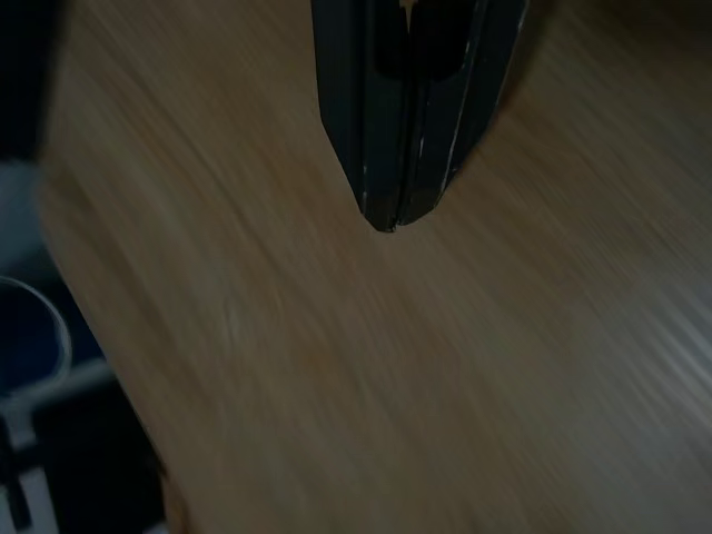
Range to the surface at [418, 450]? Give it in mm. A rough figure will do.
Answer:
about 151 millimeters
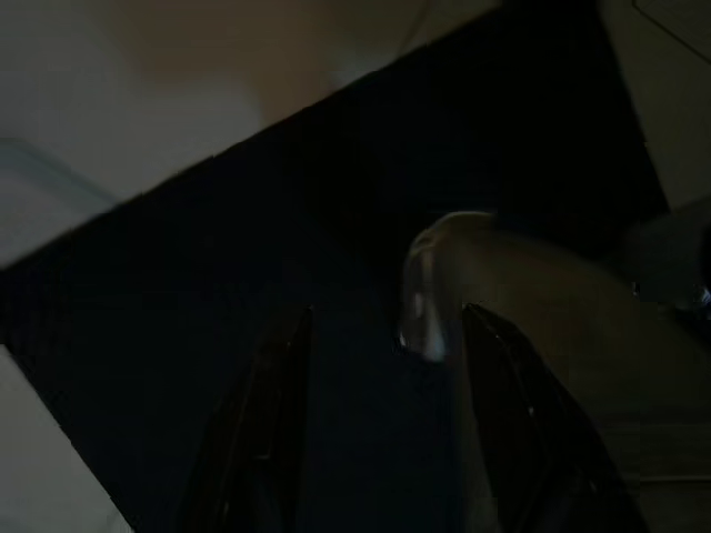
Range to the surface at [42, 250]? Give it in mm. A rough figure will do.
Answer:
about 315 millimeters
